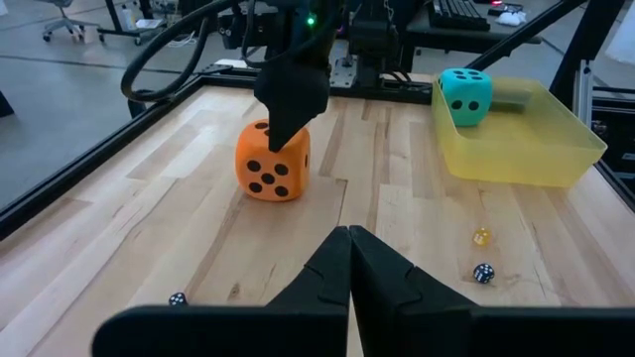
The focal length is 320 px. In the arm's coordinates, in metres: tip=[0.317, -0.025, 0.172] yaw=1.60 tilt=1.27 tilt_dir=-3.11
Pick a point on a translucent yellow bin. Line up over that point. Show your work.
Translucent yellow bin: at (532, 147)
Going straight down, the gripper lands: below the picture
Error right in the picture ≈ 0.258 m
Error up in the picture ≈ 0.276 m
Picture right, in the arm's axes = (cos(yaw), sin(yaw)) = (cos(1.60), sin(1.60)) = (-0.029, 1.000)
Picture up, in the arm's axes = (-sin(yaw), cos(yaw)) = (-1.000, -0.029)
Move = error right × picture right + error up × picture up = 0.258 × (-0.029, 1.000) + 0.276 × (-1.000, -0.029) = (-0.283, 0.250) m
New position = tip + move = (0.317, -0.025) + (-0.283, 0.250) = (0.034, 0.225) m
Length of the move = √((-0.283)² + 0.250²) = 0.378 m
Lined up before moving (within 0.02 m)? 0.378 ≥ 0.02, so no
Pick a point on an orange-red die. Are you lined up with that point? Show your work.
Orange-red die: at (272, 173)
Going straight down, the gripper lands: below the picture
Error right in the picture ≈ -0.066 m
Error up in the picture ≈ 0.232 m
Picture right, in the arm's axes = (cos(yaw), sin(yaw)) = (cos(1.60), sin(1.60)) = (-0.029, 1.000)
Picture up, in the arm's axes = (-sin(yaw), cos(yaw)) = (-1.000, -0.029)
Move = error right × picture right + error up × picture up = -0.066 × (-0.029, 1.000) + 0.232 × (-1.000, -0.029) = (-0.230, -0.073) m
New position = tip + move = (0.317, -0.025) + (-0.230, -0.073) = (0.087, -0.098) m
Length of the move = √((-0.230)² + (-0.073)²) = 0.241 m
Lined up (within 0.02 m)? 0.241 ≥ 0.02, so no
